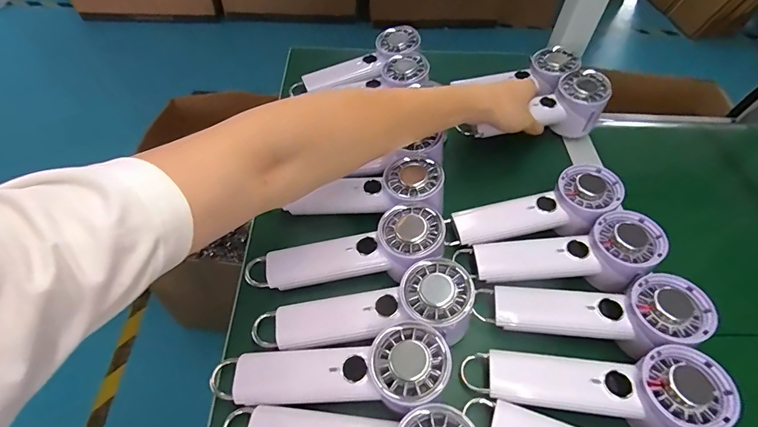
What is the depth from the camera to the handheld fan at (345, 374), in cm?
33.0
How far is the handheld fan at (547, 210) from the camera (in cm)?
43.4
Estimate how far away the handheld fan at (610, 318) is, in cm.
37.3
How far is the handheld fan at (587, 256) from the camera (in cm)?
41.2
